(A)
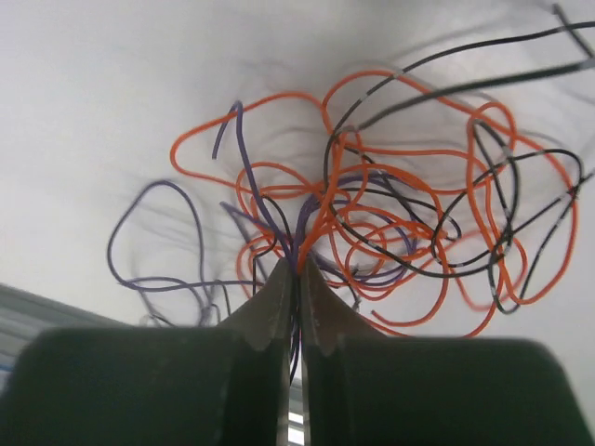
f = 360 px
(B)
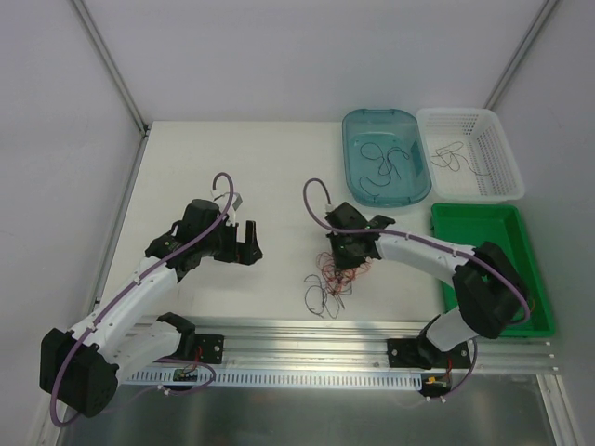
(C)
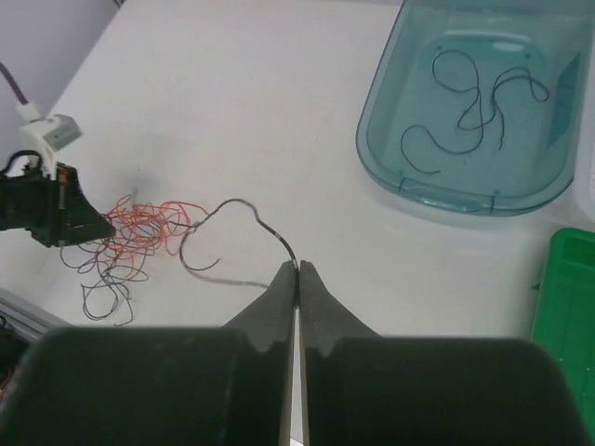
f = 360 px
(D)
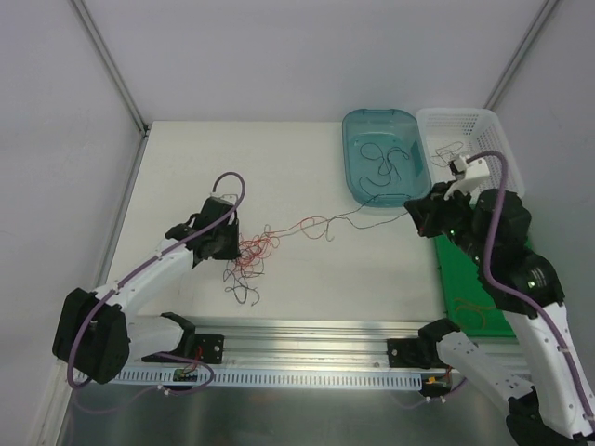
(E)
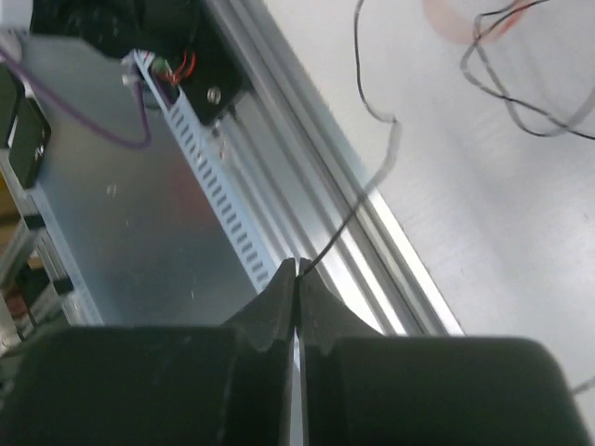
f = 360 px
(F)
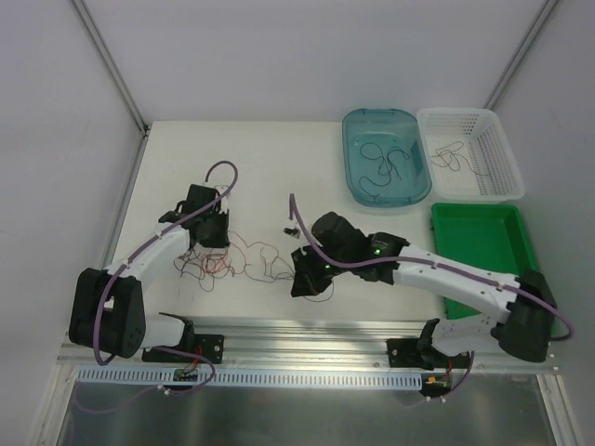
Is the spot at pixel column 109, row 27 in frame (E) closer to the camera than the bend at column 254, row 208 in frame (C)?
Yes
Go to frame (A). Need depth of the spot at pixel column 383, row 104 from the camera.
6.1 inches
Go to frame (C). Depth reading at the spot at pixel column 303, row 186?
22.1 inches
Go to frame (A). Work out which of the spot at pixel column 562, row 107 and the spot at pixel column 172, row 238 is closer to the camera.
The spot at pixel column 562, row 107
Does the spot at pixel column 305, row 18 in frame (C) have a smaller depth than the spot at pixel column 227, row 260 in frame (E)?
No
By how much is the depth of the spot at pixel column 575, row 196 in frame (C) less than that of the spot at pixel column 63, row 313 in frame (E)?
10.2 inches
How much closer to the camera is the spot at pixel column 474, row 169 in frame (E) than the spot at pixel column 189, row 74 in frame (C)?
18.3 inches
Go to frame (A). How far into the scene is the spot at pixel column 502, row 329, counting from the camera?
8.2 inches
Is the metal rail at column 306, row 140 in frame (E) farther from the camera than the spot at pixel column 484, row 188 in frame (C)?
No
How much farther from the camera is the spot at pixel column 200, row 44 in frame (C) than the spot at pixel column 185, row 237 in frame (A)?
21.2 inches
